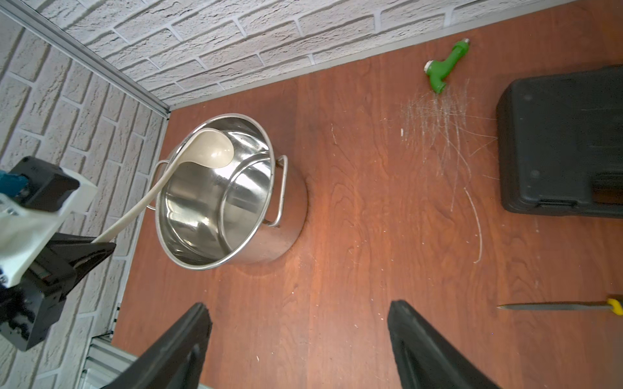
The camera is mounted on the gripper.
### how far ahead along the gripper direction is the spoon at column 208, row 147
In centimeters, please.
38.3 centimeters along the approach axis.

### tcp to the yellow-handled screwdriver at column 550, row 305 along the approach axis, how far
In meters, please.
Approximately 0.143 meters.

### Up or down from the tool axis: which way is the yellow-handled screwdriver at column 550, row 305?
You'd move down.

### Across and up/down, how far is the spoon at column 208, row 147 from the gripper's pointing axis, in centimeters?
Move 19.8 centimeters to the left and 4.1 centimeters down.

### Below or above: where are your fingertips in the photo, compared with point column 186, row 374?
In the photo, the fingertips are above point column 186, row 374.

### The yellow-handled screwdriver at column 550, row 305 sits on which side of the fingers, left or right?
Right for the yellow-handled screwdriver at column 550, row 305.

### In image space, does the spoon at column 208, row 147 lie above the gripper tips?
Yes.

